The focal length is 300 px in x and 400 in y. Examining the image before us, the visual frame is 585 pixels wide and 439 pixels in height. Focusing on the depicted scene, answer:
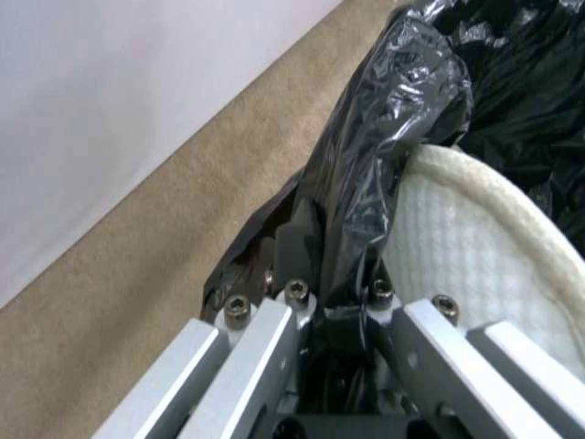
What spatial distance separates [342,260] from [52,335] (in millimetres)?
477

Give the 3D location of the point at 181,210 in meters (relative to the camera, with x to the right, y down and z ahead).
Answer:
(-0.202, -0.010, 0.549)

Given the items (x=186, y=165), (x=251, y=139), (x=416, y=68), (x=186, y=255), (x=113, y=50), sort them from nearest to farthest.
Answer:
(x=416, y=68), (x=113, y=50), (x=186, y=255), (x=186, y=165), (x=251, y=139)

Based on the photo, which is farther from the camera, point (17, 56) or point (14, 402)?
point (14, 402)

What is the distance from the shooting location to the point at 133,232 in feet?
1.64

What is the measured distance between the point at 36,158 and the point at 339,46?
2.782 feet

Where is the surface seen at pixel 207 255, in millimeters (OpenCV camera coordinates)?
(-151, 50, 537)

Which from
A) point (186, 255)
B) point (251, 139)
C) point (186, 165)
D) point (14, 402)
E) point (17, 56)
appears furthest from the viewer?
point (251, 139)

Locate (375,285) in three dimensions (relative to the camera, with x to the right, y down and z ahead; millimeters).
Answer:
(27, 17, 98)

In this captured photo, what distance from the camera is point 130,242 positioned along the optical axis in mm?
493

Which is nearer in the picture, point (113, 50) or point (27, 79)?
point (27, 79)

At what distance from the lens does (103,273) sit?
0.46 meters

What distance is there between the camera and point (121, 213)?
1.656 ft

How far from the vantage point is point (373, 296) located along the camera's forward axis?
0.10 m

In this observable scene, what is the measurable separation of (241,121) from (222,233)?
8.70 inches

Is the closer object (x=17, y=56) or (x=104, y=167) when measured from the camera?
(x=17, y=56)

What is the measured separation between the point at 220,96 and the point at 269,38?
0.16 m

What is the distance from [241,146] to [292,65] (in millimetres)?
284

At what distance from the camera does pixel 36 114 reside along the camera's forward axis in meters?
0.28

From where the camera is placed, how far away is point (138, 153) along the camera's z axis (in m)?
0.47

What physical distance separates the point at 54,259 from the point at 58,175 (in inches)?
5.23

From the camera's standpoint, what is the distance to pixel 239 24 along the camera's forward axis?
1.724 ft

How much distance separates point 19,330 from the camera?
1.301ft
